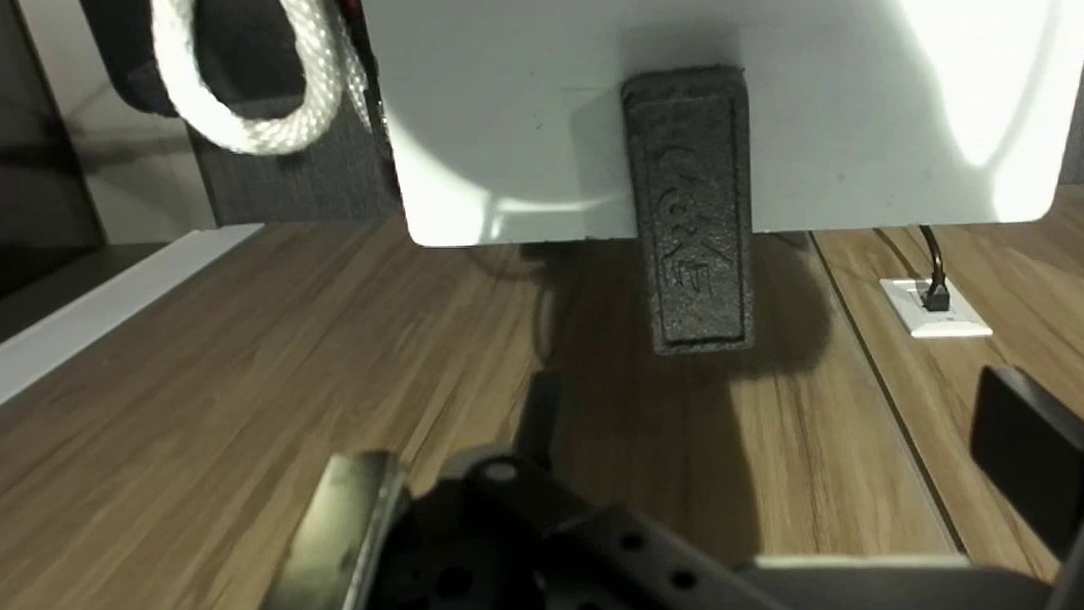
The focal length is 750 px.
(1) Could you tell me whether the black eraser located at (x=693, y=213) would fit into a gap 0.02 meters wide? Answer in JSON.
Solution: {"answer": false}
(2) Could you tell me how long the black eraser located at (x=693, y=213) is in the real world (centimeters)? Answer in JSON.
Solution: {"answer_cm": 12.0}
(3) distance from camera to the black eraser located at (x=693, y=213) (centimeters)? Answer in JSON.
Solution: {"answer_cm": 30.7}
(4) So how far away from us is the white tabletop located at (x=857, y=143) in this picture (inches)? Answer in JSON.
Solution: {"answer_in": 12.7}
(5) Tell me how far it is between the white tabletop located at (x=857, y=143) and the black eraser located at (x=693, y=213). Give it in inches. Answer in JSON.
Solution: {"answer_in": 3.2}
